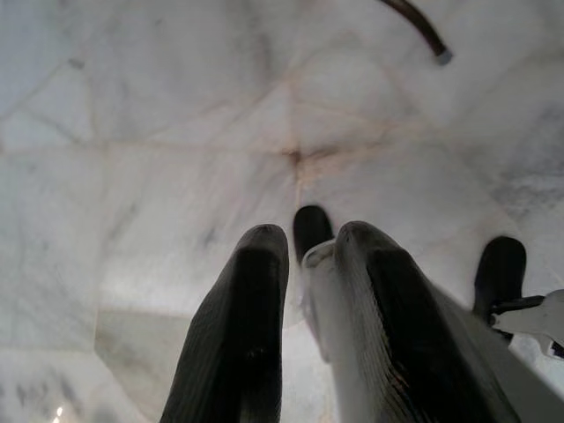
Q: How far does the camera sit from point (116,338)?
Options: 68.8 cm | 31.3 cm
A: 68.8 cm
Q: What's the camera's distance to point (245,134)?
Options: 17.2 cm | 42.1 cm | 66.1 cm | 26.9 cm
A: 66.1 cm
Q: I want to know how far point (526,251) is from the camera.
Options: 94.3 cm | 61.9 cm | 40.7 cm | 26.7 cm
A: 61.9 cm
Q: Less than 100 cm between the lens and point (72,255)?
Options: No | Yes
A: Yes
